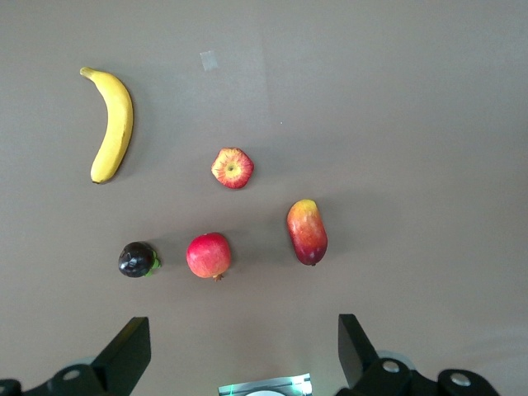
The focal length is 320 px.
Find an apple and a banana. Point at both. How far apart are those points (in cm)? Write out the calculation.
Apple: at (232, 168), depth ≈ 51.9 cm
Banana: at (116, 96), depth ≈ 51.9 cm
Difference across the image ≈ 22.3 cm
Depth difference = 51.9 − 51.9 = 0.0 cm
Distance = √(difference across the image² + depth difference²) = √(22.3² + 0.0²) = 22.3 cm
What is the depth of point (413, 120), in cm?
57.6
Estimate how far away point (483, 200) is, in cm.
61.5
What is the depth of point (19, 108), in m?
0.542
